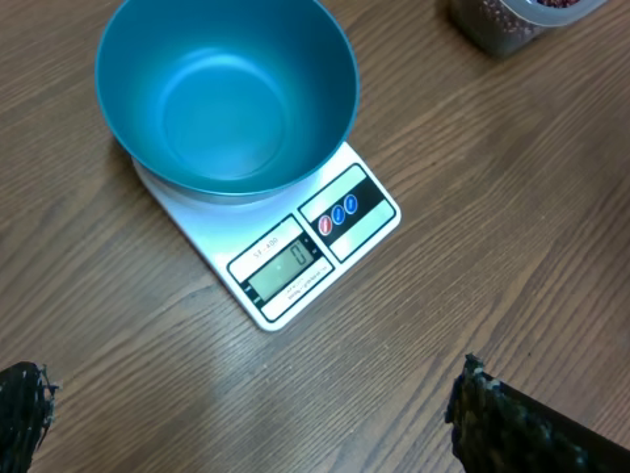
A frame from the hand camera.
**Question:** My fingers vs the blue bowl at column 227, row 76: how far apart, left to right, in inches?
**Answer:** 0.8 left

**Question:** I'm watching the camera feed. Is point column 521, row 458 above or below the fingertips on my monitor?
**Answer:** below

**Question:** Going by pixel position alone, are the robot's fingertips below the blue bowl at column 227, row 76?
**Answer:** yes

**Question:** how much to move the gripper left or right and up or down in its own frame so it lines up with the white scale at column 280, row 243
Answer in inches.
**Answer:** 0.8 right, 3.0 down

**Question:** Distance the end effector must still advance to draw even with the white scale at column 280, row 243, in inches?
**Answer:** 8.7

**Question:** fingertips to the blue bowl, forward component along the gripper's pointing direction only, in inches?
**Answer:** 11.3

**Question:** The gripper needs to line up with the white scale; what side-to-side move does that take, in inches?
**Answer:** 0.8 right

